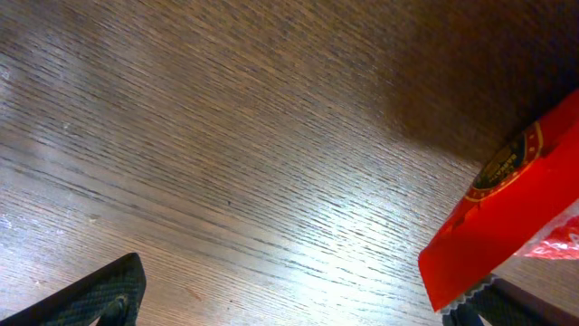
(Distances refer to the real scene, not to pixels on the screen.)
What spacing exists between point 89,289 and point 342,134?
3.59 inches

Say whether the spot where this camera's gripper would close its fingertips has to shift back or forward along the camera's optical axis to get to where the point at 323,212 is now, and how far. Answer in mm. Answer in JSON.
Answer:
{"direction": "forward", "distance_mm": 37}

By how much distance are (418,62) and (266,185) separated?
0.242ft

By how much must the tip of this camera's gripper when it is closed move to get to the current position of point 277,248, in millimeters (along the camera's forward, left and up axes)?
(48, 6, -8)

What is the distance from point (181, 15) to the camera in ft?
0.308

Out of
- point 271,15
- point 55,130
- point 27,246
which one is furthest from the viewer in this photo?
point 27,246

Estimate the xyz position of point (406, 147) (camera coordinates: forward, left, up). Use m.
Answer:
(0.116, -0.046, 0.007)

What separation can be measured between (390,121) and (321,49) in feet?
0.122

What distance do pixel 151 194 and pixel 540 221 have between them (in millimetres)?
133

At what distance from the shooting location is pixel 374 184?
4.89 inches

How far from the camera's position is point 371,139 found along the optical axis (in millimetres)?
114

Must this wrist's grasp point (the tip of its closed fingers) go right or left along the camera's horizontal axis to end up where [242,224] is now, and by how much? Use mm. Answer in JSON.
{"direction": "left", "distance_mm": 21}

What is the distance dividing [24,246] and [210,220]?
0.098 metres

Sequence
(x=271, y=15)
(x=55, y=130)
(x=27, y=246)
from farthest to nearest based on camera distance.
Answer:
(x=27, y=246) → (x=55, y=130) → (x=271, y=15)

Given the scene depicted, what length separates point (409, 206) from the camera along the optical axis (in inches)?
5.11

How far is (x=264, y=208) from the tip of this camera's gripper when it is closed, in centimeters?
4.0

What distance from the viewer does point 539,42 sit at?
9.6 centimetres

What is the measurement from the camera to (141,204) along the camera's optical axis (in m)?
0.131

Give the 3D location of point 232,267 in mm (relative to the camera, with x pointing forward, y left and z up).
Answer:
(151, 30, -53)

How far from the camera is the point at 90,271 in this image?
0.154 m

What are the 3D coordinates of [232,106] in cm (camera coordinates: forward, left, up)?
(10.8, 2.2, 2.1)

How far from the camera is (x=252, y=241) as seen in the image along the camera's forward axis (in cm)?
14.1

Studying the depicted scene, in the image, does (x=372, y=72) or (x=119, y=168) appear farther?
(x=119, y=168)

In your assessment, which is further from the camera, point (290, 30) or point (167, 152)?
point (167, 152)

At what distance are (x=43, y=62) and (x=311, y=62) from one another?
93 mm

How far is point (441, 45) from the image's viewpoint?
97mm

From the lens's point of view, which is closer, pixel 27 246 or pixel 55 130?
pixel 55 130
